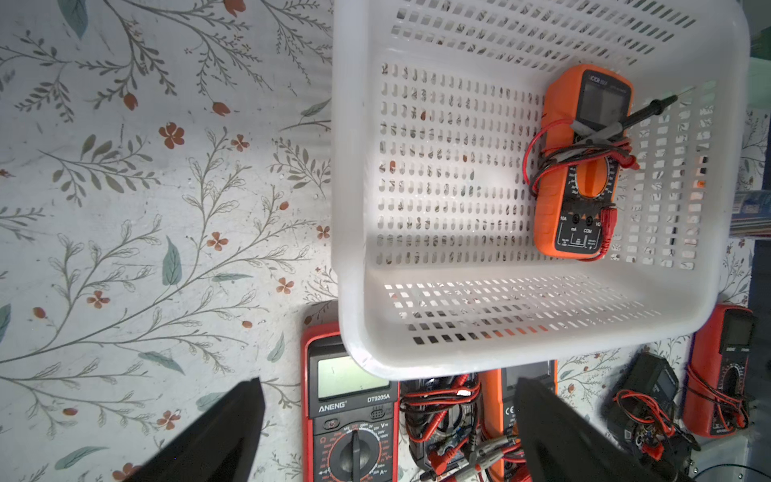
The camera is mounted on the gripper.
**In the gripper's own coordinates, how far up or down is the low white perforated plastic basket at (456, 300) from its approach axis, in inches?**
2.4 in down

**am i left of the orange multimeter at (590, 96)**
yep

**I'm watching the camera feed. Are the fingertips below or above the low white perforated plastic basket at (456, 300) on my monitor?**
below

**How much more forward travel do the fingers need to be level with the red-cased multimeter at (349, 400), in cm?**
~8.6 cm

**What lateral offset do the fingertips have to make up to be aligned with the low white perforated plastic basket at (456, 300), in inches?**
2.4 in right

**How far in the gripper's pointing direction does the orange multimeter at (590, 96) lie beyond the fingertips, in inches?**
~9.0 in

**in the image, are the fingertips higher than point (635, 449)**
yep

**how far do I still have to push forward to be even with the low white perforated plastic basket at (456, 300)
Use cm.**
~12.4 cm

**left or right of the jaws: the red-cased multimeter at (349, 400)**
left

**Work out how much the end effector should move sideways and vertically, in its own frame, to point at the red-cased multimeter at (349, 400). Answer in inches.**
1.2 in left / 5.1 in down

